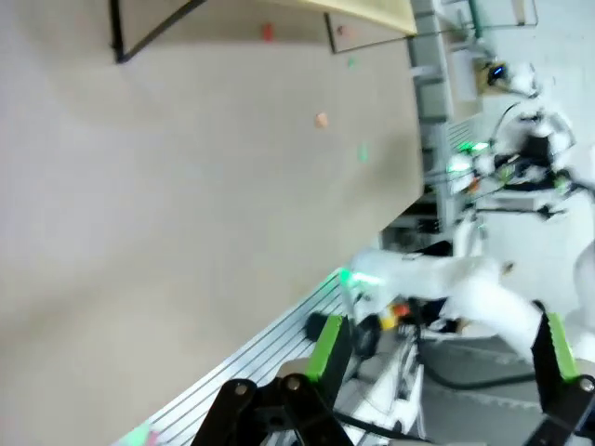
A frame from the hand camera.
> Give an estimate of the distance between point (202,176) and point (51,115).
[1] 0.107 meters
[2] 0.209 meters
[2] 0.209 meters
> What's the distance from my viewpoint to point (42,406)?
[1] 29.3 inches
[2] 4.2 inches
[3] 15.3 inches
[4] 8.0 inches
[4] 8.0 inches
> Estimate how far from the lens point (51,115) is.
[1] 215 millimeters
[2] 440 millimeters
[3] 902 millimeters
[1] 215 millimeters
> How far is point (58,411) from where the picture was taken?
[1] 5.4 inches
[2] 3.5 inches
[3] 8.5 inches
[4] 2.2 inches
[3] 8.5 inches
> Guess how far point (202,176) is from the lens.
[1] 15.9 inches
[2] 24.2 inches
[1] 15.9 inches
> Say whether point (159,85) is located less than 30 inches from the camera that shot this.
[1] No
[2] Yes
[2] Yes
